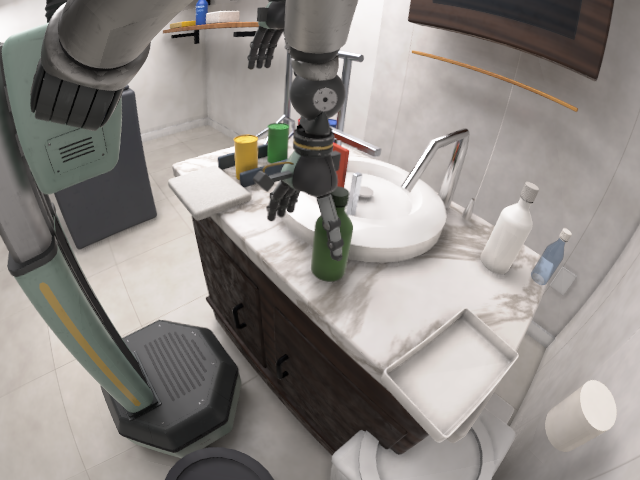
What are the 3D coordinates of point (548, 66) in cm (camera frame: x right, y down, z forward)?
(99.7, -75.7, 94.4)

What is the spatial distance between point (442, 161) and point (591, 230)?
88.2 centimetres

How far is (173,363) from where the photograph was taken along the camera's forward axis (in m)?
0.97

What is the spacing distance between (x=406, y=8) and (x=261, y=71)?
1536 mm

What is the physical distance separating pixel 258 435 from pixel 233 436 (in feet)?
0.33

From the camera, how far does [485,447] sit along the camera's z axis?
0.58 meters

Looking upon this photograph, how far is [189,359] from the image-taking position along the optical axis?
3.265ft

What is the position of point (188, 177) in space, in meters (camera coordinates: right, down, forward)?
(-0.373, -0.177, 0.813)

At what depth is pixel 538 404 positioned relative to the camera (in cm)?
93.6

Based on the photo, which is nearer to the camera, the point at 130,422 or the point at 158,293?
the point at 130,422

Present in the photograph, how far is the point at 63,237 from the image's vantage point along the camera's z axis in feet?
1.77

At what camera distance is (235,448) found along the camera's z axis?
97.1 cm

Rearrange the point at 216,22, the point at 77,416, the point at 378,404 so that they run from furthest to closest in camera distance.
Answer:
the point at 216,22 > the point at 77,416 > the point at 378,404

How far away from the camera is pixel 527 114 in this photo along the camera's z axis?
112.2 centimetres

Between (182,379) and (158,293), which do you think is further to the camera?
(158,293)

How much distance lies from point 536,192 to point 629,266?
0.86 metres

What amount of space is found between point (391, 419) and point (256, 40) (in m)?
0.84

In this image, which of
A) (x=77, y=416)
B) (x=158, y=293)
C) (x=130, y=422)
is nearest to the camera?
(x=130, y=422)

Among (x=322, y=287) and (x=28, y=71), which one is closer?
(x=28, y=71)

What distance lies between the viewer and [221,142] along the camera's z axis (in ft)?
10.43

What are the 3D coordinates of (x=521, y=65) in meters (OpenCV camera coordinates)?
(0.910, -0.788, 1.038)

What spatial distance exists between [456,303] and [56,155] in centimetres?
75.0

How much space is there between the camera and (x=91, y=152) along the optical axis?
383mm
